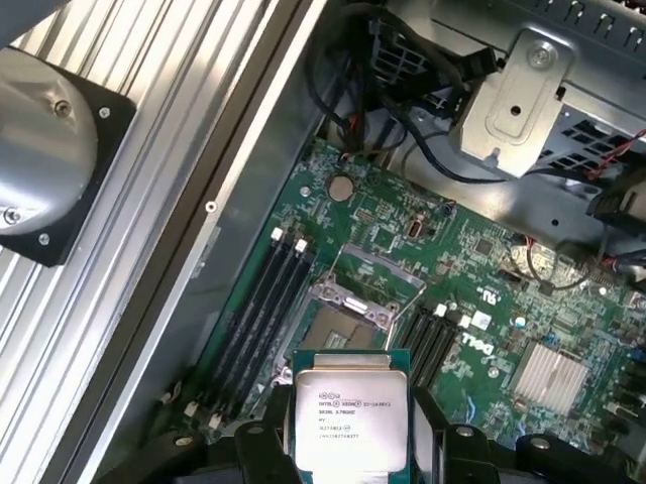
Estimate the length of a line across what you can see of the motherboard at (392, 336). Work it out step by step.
True span ≈ 30.8 cm
Edge pixels: (240, 275), (603, 422)
Apparent span = √((603 - 240)² + (422 - 275)²) = 392 px
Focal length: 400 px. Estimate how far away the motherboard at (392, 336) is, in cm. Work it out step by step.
Distance = focal length · true span / apparent span = 400 · 30.8 / 392 = 31.4 cm
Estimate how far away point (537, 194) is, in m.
0.328
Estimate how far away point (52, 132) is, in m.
0.301
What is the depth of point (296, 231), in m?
0.317
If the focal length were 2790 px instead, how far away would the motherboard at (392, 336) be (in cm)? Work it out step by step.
Distance = focal length · true span / apparent span = 2790 · 30.8 / 392 = 219.2 cm
